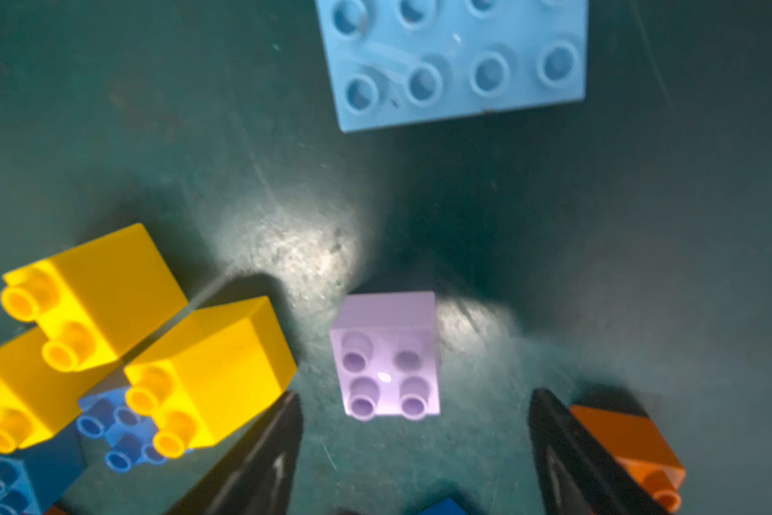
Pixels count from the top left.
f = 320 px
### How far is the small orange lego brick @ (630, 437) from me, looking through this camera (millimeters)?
approx. 107 mm

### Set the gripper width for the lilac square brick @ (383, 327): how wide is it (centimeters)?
approx. 2.9 cm

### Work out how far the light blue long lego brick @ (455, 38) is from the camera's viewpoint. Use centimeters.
approx. 7.8 cm

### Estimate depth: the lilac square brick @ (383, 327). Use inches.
approx. 3.4 in

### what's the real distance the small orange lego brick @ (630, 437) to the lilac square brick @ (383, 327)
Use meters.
approx. 0.094 m

